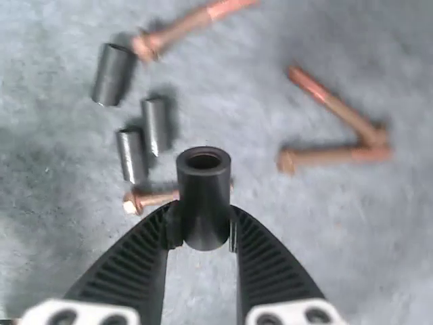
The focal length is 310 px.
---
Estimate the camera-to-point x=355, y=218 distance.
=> 22.4 cm
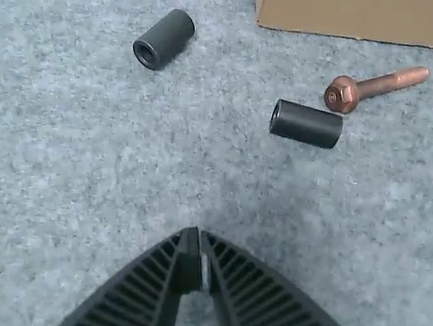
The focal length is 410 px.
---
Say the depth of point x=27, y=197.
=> 15.1 cm
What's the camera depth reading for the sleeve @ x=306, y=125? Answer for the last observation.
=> 16.5 cm
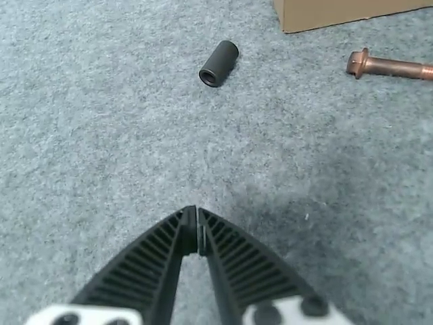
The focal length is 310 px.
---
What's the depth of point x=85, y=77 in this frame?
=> 20.6 cm
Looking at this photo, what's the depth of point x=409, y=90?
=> 17.0 cm
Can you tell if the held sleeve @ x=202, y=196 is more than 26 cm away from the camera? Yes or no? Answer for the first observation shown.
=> no
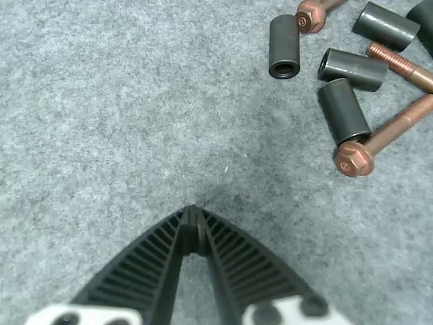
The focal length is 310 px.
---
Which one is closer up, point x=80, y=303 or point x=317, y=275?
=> point x=80, y=303
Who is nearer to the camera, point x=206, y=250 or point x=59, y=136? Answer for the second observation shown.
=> point x=206, y=250
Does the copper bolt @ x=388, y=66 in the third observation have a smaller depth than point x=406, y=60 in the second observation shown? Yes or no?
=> yes
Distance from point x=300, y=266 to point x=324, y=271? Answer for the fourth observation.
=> 1.2 cm
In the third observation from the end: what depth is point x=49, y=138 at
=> 16.1 cm
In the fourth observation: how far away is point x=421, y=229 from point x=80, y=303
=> 16.6 cm
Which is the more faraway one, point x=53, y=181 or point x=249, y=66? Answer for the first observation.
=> point x=53, y=181
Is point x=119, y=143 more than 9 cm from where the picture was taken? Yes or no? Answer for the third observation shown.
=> yes
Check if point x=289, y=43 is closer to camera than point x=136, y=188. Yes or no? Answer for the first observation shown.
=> yes
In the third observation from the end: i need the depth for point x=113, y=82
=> 17.5 cm
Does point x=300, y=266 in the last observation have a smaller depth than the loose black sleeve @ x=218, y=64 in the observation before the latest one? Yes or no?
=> yes
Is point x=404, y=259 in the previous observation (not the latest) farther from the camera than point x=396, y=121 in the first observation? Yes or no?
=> no
